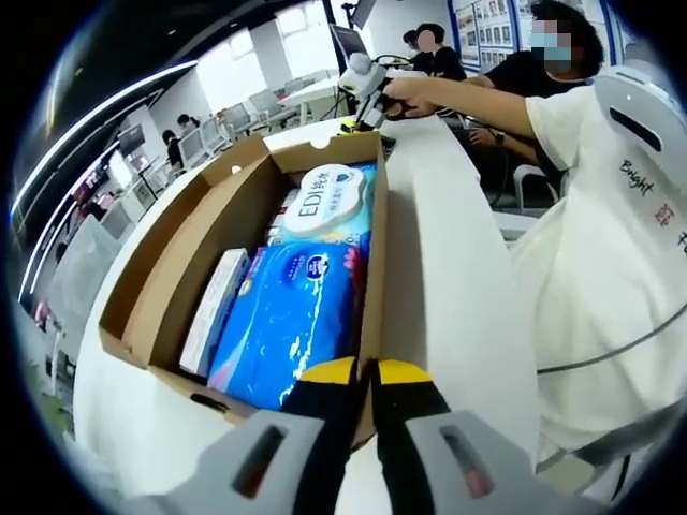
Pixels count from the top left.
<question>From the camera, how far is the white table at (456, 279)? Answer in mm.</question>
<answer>203 mm</answer>
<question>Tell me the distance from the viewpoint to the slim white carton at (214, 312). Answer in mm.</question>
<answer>146 mm</answer>
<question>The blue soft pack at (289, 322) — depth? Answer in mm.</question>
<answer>139 mm</answer>
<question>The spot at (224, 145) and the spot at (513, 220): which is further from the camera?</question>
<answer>The spot at (224, 145)</answer>
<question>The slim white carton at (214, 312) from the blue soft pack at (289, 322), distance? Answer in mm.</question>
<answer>68 mm</answer>
